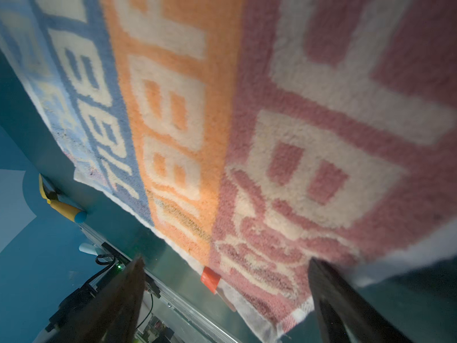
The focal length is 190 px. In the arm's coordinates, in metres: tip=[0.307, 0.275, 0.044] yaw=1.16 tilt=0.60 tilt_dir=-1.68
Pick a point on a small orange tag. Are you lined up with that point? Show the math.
Small orange tag: at (211, 277)
Spot straight below the gripper: (241, 234)
Offset right in the picture ≈ -0.024 m
Offset up in the picture ≈ -0.076 m
Picture right, in the arm's axes = (cos(yaw), sin(yaw)) = (cos(1.16), sin(1.16)) = (0.399, 0.917)
Picture up, in the arm's axes = (-sin(yaw), cos(yaw)) = (-0.917, 0.399)
Move = offset right · picture right + offset up · picture up = -0.024 · (0.399, 0.917) + (-0.076) · (-0.917, 0.399) = (0.060, -0.052) m
New position = tip + move = (0.307, 0.275) + (0.060, -0.052) = (0.367, 0.223) m
Length of the move = √(0.060² + (-0.052)²) = 0.079 m
Lined up (within 0.02 m)? 0.079 ≥ 0.02, so no
